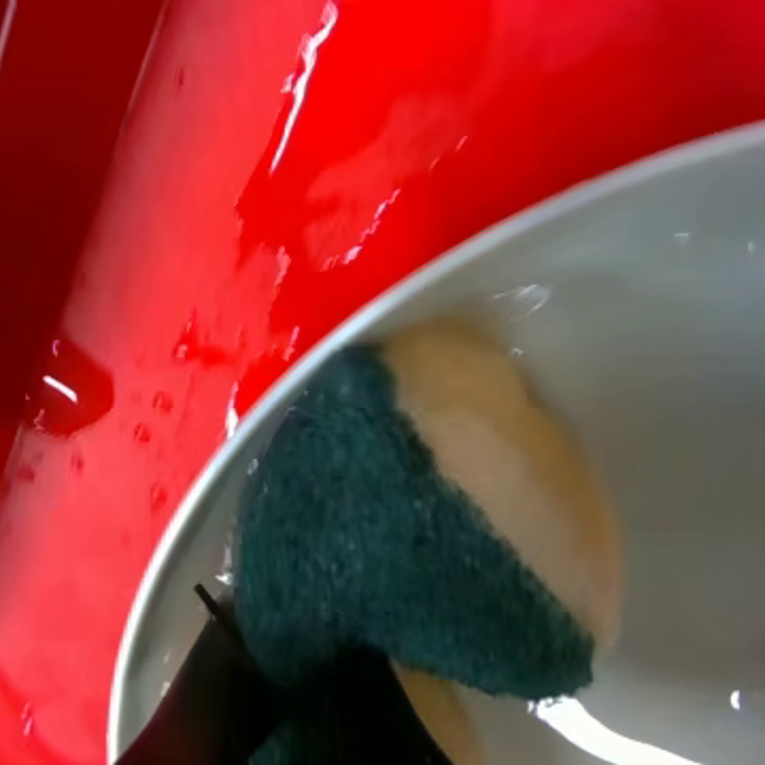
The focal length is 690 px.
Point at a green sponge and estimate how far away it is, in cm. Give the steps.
Location: (423, 474)
Opposite edges: (423, 672), (438, 324)
Apparent span = √((438 - 423)² + (672 - 324)²) = 348 px
True span ≈ 4.4 cm
Depth = focal length · true span / apparent span = 690 · 4.4 / 348 = 8.7 cm
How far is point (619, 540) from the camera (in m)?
0.096
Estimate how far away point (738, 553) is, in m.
0.095
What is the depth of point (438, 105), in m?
0.082
